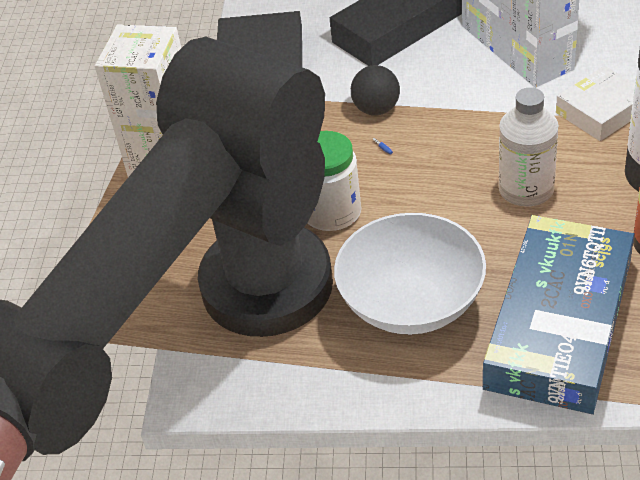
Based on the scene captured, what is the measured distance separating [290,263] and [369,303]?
0.10m

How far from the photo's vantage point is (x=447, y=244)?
1.24 m

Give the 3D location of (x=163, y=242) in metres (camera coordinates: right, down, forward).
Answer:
(-0.143, 0.002, 1.056)

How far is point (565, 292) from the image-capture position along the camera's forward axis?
45.59 inches

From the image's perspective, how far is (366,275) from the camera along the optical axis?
48.75 inches

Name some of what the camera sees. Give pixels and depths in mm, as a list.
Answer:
- bottle (528, 150): 1245 mm

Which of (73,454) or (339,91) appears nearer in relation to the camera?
(339,91)

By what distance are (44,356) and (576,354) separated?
495 mm

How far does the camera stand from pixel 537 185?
1.28m

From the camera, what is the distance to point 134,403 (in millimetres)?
2096

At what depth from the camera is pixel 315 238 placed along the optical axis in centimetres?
125.6

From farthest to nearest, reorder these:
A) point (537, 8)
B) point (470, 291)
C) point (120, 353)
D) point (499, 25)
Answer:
point (120, 353), point (499, 25), point (537, 8), point (470, 291)

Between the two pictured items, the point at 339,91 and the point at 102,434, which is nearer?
the point at 339,91

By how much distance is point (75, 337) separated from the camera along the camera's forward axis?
3.432ft

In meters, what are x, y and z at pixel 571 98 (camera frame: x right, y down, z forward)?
(0.300, -0.169, 1.383)

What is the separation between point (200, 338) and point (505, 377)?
324mm

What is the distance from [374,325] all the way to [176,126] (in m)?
0.28

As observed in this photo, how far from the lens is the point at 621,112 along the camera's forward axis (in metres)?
1.36
